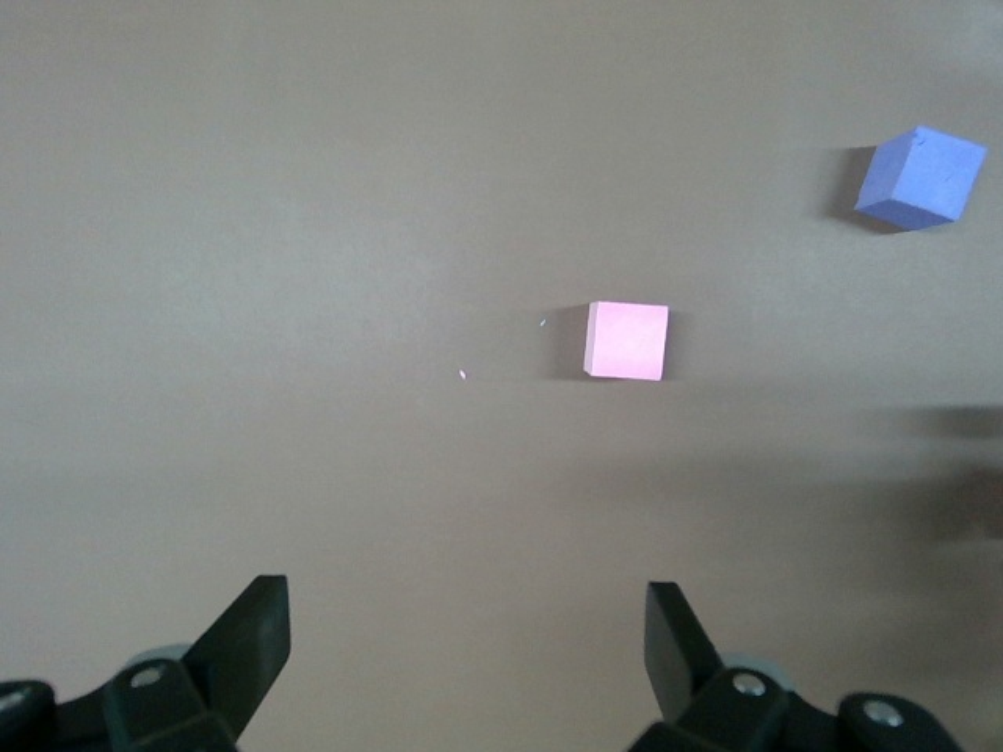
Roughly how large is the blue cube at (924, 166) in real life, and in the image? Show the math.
Real span: about 8.2 cm
Endpoints: (902, 228), (937, 132)
Span in pixels = sqrt((937 - 902)^2 + (228 - 132)^2) = 102 px
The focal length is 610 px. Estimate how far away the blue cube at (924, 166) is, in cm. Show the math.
Distance from the camera = focal length * real span / span in pixels = 610 * 8.2 / 102 = 49.0 cm
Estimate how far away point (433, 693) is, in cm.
60.7
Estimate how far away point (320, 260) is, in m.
0.568
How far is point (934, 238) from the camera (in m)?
0.556
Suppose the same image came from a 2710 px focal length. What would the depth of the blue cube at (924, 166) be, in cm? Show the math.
Distance from the camera = focal length * real span / span in pixels = 2710 * 8.2 / 102 = 217.9 cm
